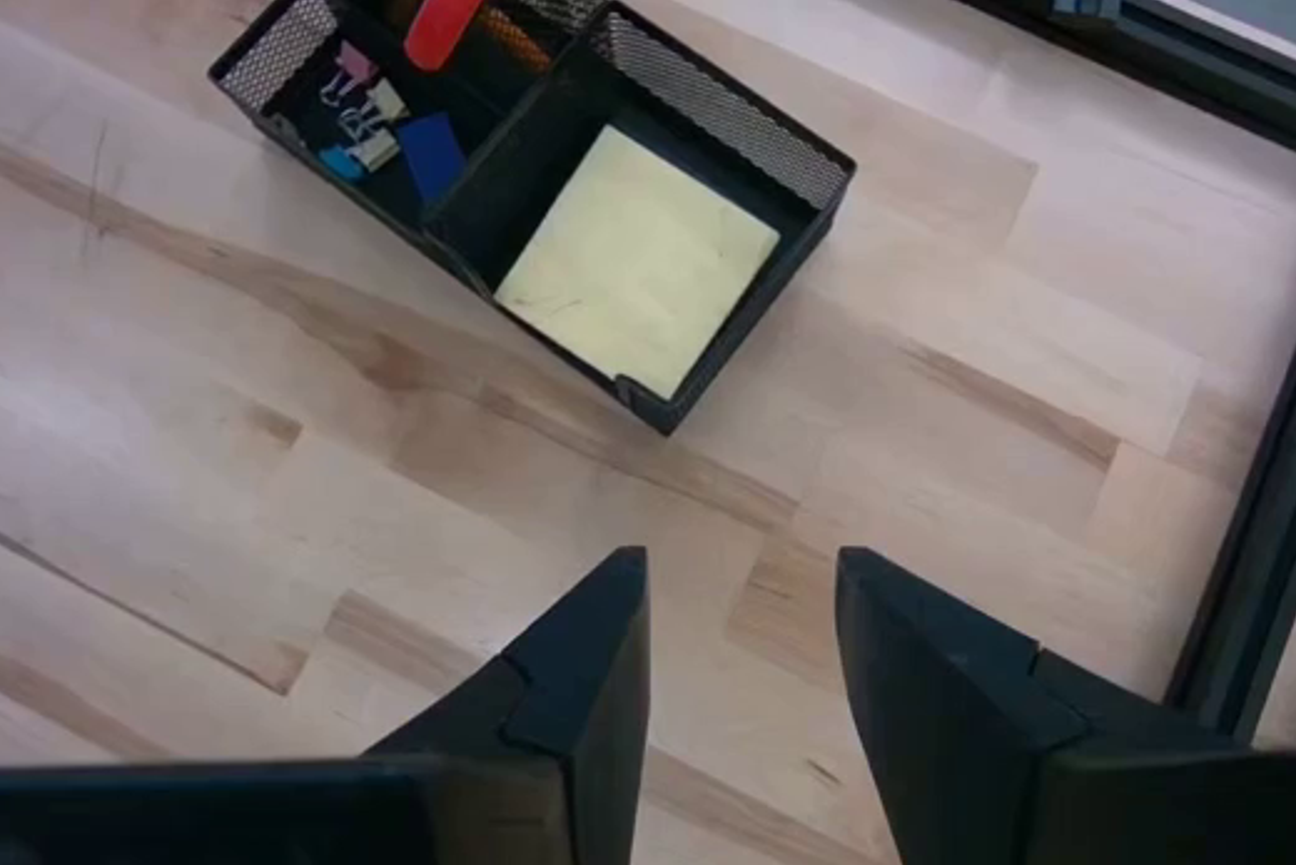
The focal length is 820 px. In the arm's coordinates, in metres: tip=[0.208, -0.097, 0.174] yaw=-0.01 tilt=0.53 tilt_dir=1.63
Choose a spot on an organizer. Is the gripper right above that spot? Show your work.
Organizer: pixel (584, 71)
Where the gripper would land: (734, 581)
Offset right in the image ≈ -0.053 m
Offset up in the image ≈ 0.175 m
Image right, in the arm's axes = (cos(yaw), sin(yaw)) = (cos(-0.01), sin(-0.01)) = (1.000, -0.010)
Image up, in the arm's axes = (-sin(yaw), cos(yaw)) = (0.010, 1.000)
Move = offset right × image right + offset up × image up = -0.053 × (1.000, -0.010) + 0.175 × (0.010, 1.000) = (-0.051, 0.176) m
Goal = tip + move = (0.208, -0.097) + (-0.051, 0.176) = (0.157, 0.079) m
Distance to move = √((-0.051)² + 0.176²) = 0.183 m
Lined up (within 0.02 m)? 0.183 ≥ 0.02, so no
